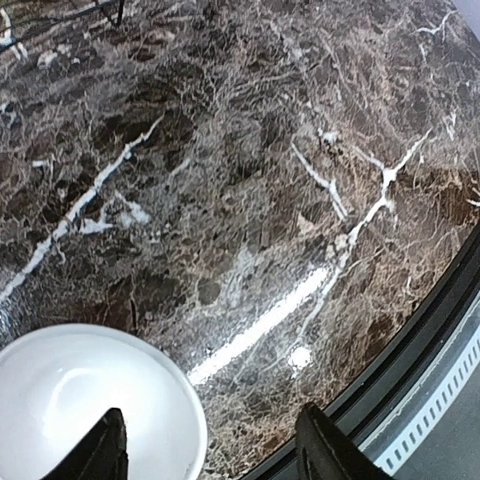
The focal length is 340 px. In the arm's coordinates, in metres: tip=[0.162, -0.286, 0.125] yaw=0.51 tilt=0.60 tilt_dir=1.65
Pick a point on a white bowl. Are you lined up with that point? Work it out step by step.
White bowl: pixel (49, 385)
Where the gripper would land, going straight down: (176, 375)
Error right in the picture ≈ -0.062 m
Error up in the picture ≈ -0.011 m
Picture right, in the arm's axes = (cos(yaw), sin(yaw)) = (cos(0.51), sin(0.51)) = (0.873, 0.488)
Picture up, in the arm's axes = (-sin(yaw), cos(yaw)) = (-0.488, 0.873)
Move = error right × picture right + error up × picture up = -0.062 × (0.873, 0.488) + (-0.011) × (-0.488, 0.873) = (-0.049, -0.040) m
New position = tip + move = (0.162, -0.286) + (-0.049, -0.040) = (0.113, -0.326) m
Length of the move = √((-0.049)² + (-0.040)²) = 0.063 m
Lined up (within 0.02 m)? 0.063 ≥ 0.02, so no
